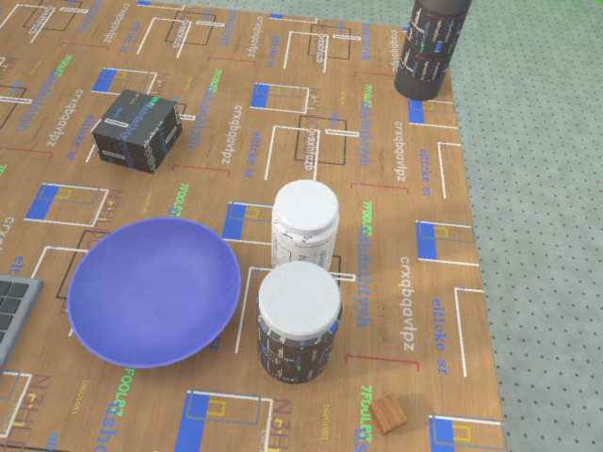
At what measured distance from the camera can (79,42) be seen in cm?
81.6

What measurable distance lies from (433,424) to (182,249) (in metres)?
0.34

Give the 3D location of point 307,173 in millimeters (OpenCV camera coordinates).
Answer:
(9, -73, 673)

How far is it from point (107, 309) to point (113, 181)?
0.637 feet

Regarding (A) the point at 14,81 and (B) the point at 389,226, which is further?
(A) the point at 14,81

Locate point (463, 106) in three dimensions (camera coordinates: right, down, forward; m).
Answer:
(0.740, -0.546, 2.209)

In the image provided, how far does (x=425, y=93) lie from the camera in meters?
0.77

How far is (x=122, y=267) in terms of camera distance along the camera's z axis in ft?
1.84

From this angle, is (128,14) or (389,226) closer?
(389,226)

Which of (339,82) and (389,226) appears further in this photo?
(339,82)

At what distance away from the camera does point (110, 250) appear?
556 millimetres

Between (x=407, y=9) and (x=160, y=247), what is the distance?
2527 mm

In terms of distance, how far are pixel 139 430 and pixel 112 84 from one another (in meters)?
0.53

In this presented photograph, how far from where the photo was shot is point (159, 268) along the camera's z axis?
1.864ft

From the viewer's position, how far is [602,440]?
1.39 meters

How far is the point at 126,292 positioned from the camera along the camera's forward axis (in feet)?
1.80

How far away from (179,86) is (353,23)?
1.162 ft

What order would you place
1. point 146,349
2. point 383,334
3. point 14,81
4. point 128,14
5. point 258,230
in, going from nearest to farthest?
point 146,349, point 383,334, point 258,230, point 14,81, point 128,14

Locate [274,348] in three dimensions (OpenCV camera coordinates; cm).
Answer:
(-2.4, 11.0, 43.3)

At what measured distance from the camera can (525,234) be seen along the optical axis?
5.924ft

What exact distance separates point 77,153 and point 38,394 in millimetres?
331

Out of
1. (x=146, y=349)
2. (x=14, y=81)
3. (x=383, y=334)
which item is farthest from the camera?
(x=14, y=81)

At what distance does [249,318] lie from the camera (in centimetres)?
54.2
